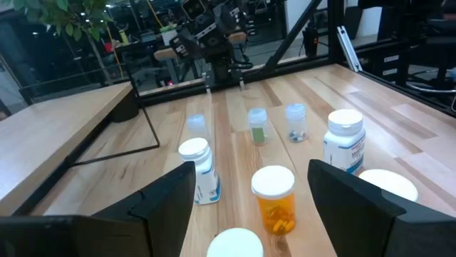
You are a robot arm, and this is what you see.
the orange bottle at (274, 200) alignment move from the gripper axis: 3 centimeters right / 9 centimeters down
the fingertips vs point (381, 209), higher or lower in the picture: higher
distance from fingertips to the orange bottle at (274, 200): 13 centimeters
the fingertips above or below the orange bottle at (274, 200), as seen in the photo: above
